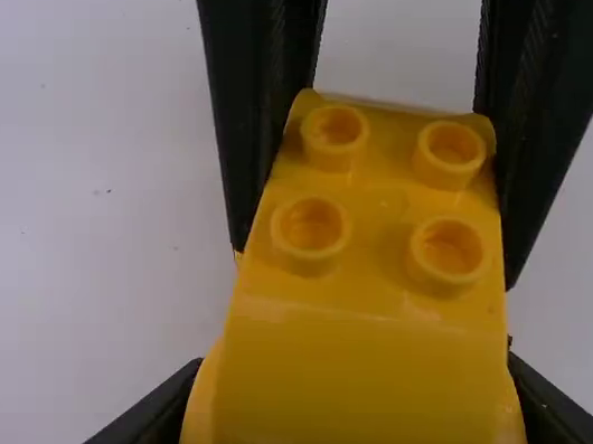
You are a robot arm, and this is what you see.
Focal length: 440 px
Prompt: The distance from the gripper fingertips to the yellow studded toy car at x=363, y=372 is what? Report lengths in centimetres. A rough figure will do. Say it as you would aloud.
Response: Five centimetres

